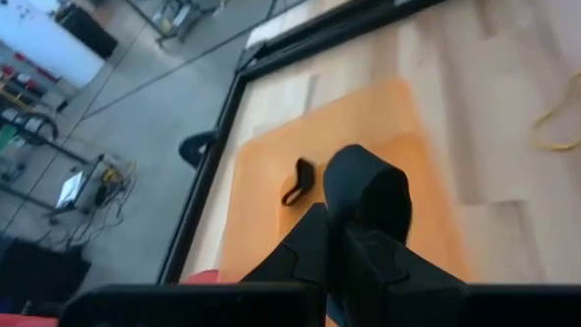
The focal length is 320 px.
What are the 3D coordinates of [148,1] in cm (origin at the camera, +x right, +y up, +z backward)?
(-175.2, 200.6, -399.1)

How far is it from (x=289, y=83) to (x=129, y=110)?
3708mm

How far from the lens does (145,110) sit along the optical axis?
3397 millimetres

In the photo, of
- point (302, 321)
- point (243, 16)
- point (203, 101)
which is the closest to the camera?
point (302, 321)

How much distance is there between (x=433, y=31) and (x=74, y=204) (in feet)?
10.22

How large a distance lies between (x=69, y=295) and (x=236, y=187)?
246.9cm

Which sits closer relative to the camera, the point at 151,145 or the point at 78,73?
the point at 151,145

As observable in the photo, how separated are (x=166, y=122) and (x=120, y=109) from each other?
1351 mm

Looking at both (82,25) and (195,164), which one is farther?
(82,25)

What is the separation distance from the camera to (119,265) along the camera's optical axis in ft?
6.94

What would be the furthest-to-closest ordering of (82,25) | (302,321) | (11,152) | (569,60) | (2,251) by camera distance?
1. (82,25)
2. (11,152)
3. (2,251)
4. (569,60)
5. (302,321)

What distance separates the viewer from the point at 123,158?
3.06 meters

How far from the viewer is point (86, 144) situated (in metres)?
3.49

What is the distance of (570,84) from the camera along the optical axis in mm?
247

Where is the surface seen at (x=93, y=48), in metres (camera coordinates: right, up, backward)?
(-2.962, 1.736, -4.877)

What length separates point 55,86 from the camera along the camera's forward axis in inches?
185.66

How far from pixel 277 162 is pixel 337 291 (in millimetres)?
277

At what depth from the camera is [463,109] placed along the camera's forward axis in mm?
292

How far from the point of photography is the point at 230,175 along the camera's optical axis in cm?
44.9

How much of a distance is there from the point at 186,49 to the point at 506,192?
400.0 centimetres

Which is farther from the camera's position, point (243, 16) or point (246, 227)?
point (243, 16)

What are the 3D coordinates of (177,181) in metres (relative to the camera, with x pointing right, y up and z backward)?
(-0.792, -0.129, -2.282)

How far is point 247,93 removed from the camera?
547 mm
